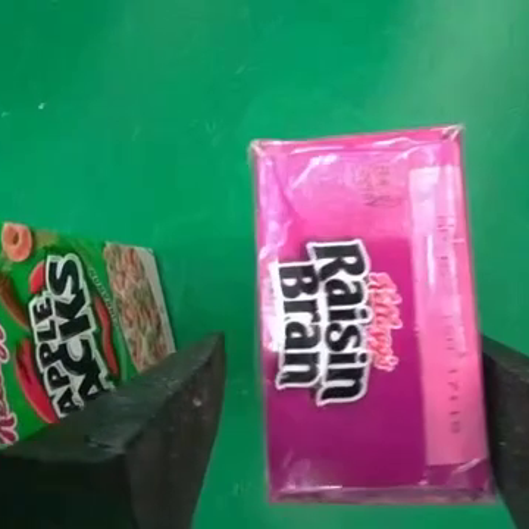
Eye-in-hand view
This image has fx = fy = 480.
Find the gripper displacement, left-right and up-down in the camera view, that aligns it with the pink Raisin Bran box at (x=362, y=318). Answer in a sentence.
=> That's 0.0 inches to the right and 0.7 inches up.
